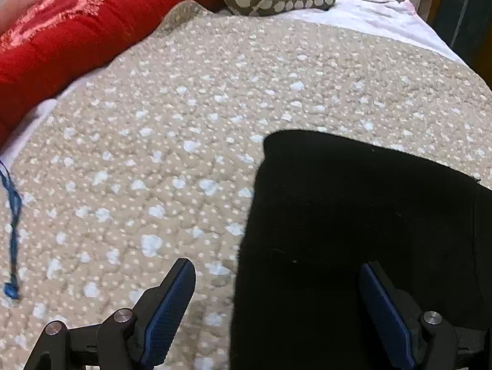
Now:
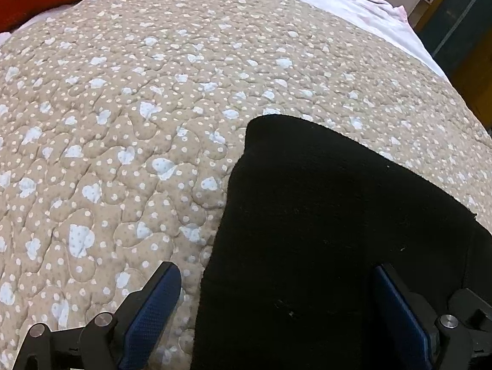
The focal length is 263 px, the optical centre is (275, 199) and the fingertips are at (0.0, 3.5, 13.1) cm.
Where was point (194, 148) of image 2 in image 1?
[230, 169]
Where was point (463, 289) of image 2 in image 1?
[474, 259]
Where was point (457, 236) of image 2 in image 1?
[457, 204]
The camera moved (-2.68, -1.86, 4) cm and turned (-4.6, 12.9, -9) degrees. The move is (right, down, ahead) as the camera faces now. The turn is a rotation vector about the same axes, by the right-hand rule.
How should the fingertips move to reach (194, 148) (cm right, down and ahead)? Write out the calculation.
Match in image 1: (230, 169)
Lens distortion: too large to triangulate
Depth by eye ≈ 15.8 cm
Right of the camera ≈ -5.1 cm
Down from the camera ≈ -3.2 cm
From the fingertips = (right, down, depth) - fingertips = (-5.1, -3.2, 15.8) - (0.0, 3.5, 13.1) = (-5.1, -6.7, 2.7) cm
Is that point where the fingertips would close? no
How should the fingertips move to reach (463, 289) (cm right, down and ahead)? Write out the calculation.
Match in image 1: (474, 259)
Lens distortion: too large to triangulate
Depth by eye ≈ 12.0 cm
Right of the camera ≈ 11.1 cm
Down from the camera ≈ 5.3 cm
From the fingertips = (right, down, depth) - fingertips = (11.1, 5.3, 12.0) - (0.0, 3.5, 13.1) = (11.1, 1.8, -1.1) cm
Is that point where the fingertips would close? no
